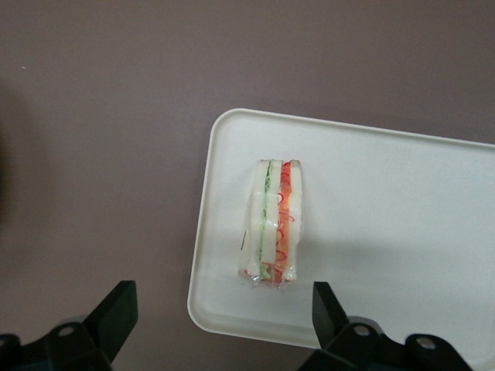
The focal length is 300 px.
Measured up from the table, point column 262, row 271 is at 10.5 centimetres.
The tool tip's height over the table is 19.6 centimetres.
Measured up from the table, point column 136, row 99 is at 0.0 centimetres.
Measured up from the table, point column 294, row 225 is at 7.6 centimetres.
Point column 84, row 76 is 0.0 centimetres above the table.
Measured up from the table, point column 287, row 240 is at 8.8 centimetres.
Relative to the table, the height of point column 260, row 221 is 7.4 centimetres.
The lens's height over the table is 35.6 centimetres.
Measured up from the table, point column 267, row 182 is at 4.6 centimetres.
